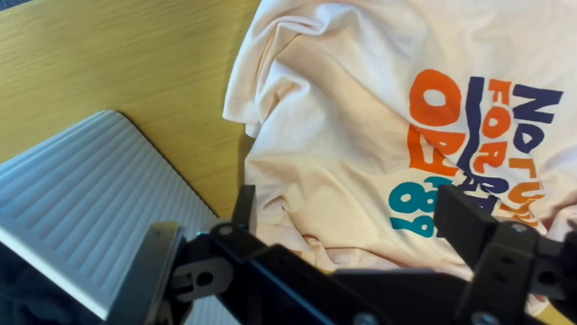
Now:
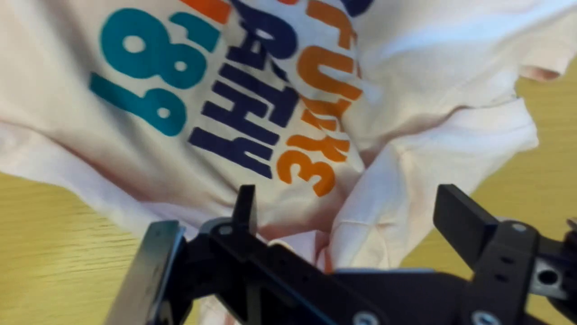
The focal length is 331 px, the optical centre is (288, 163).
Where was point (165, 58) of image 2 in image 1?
[421, 199]
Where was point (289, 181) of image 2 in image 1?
hidden
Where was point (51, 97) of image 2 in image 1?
[367, 233]
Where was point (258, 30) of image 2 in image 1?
[483, 183]
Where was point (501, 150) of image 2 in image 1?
out of view
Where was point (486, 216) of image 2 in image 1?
on the gripper
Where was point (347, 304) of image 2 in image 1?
on the gripper
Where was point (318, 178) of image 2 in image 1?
hidden
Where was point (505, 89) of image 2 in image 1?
out of view
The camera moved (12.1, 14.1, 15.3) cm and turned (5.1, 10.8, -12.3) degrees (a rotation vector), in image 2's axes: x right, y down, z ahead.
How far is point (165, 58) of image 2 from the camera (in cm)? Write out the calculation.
Match in image 1: (421, 199)
Lens distortion: small
Corrected for the turn = (421, 199) rotated by (-5.1, -10.8, 12.3) degrees = (342, 247)
Parallax in y = 247 - 58 = 189 px
Pixels from centre = 247 - 163 = 84 px
Depth = (focal length · move down - pixels from centre · move ahead) / parallax = (331 · 14.1 - 84 · 15.3) / 189 = (4667.1 - 1285.2) / 189 = 3381.9 / 189 = 17.9 cm
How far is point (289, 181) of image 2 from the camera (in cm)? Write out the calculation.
Match in image 1: hidden, so can't triangulate
Depth by eye ≈ 21.7 cm
